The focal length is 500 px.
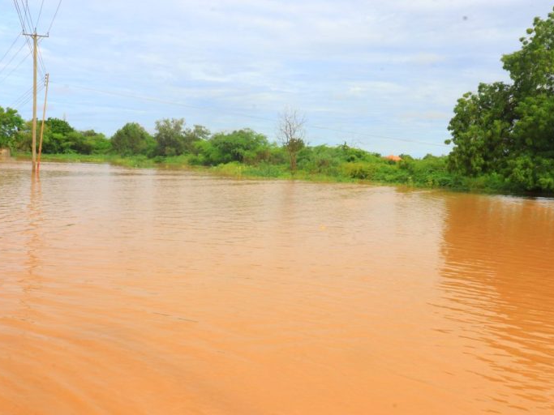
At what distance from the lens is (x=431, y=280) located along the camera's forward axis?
6.85 metres

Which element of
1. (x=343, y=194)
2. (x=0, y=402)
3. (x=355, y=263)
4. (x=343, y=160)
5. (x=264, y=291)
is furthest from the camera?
(x=343, y=160)

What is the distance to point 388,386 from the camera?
11.5ft

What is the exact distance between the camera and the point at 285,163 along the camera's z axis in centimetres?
5884

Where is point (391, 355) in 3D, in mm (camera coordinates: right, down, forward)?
(929, 1203, 4059)

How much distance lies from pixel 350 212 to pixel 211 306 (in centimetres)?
1124

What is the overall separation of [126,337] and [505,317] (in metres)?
3.84

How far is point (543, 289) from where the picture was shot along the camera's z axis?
657 cm

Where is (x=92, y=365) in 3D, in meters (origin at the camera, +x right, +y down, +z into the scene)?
(-1.31, 1.12, 3.53)

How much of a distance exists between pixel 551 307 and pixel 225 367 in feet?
13.4

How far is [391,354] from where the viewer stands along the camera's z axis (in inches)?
161

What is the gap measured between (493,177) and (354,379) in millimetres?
35940

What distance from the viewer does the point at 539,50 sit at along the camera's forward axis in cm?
2665

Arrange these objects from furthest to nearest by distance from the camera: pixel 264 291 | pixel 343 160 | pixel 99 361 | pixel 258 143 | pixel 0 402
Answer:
pixel 258 143 > pixel 343 160 > pixel 264 291 > pixel 99 361 > pixel 0 402

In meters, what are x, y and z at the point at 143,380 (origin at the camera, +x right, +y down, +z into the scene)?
(-0.90, 1.17, 3.36)

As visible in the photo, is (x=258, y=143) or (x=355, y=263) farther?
(x=258, y=143)

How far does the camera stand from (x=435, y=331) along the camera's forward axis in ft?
15.4

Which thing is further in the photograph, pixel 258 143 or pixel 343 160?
pixel 258 143

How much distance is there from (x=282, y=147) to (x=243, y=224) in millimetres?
53057

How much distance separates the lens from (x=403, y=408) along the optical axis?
126 inches

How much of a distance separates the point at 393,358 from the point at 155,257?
14.4 feet

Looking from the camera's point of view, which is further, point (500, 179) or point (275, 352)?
point (500, 179)

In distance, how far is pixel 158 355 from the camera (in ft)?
12.5
